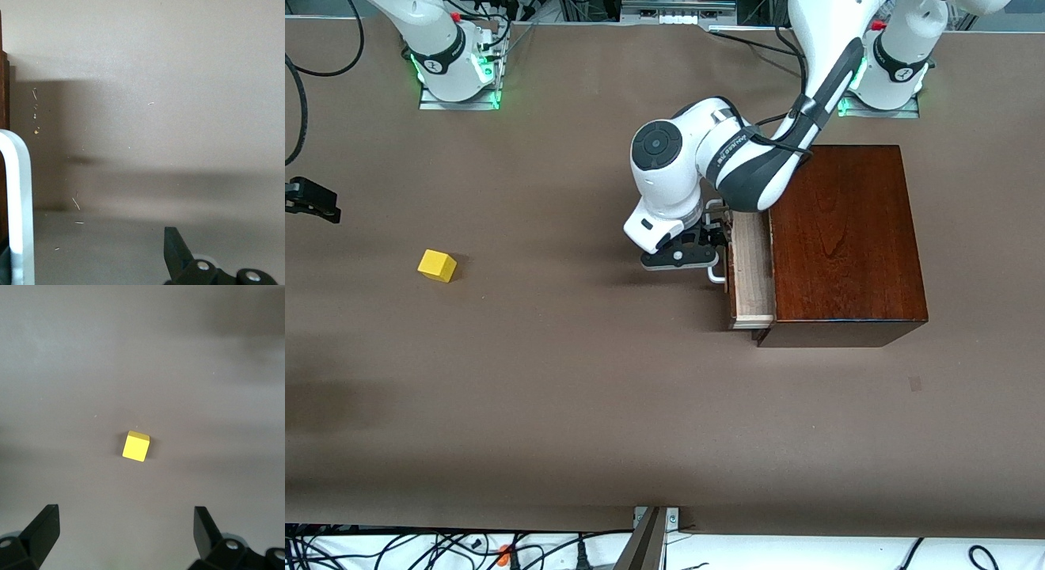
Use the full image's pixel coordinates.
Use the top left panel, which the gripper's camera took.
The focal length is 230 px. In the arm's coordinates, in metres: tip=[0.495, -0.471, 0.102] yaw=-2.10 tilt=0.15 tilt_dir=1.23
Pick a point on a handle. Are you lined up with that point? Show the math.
Handle: at (17, 202)
Where the gripper would land: (117, 186)
Error right in the image ≈ -0.030 m
Error up in the image ≈ 0.039 m, ignoring height (the point only appears below the landing spot because of the viewpoint)
Image right, in the arm's axes = (cos(yaw), sin(yaw)) = (cos(-2.10), sin(-2.10)) = (-0.505, -0.863)
Image up, in the arm's axes = (-sin(yaw), cos(yaw)) = (0.863, -0.505)
Move = error right × image right + error up × image up = -0.030 × (-0.505, -0.863) + 0.039 × (0.863, -0.505) = (0.049, 0.006) m
Goal = tip + move = (0.495, -0.471) + (0.049, 0.006) = (0.544, -0.465) m
Distance to move = √(0.049² + 0.006²) = 0.049 m
Lined up (within 0.02 m)? 0.049 ≥ 0.02, so no
